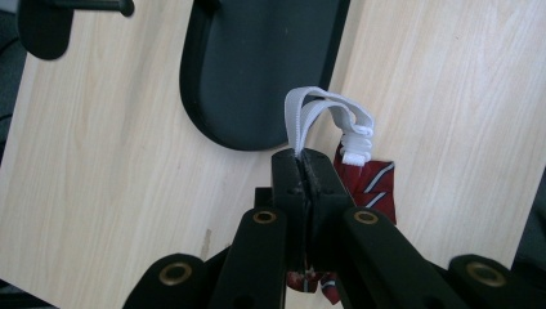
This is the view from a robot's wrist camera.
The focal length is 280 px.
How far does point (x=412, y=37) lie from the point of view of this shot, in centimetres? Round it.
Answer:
27
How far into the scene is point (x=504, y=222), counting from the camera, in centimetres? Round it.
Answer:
25
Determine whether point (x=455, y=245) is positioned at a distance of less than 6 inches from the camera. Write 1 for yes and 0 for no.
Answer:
0
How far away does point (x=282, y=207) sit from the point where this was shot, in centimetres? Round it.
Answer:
8
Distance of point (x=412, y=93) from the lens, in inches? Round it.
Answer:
11
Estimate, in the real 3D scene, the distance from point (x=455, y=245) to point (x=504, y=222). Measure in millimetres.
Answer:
47
